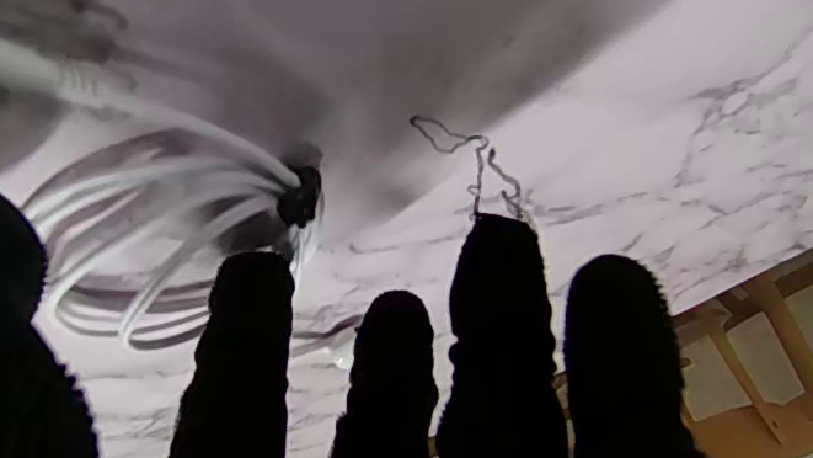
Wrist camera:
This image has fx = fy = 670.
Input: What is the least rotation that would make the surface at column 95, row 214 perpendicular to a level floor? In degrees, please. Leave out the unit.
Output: 83
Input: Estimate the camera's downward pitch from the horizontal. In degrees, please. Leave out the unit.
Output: 25
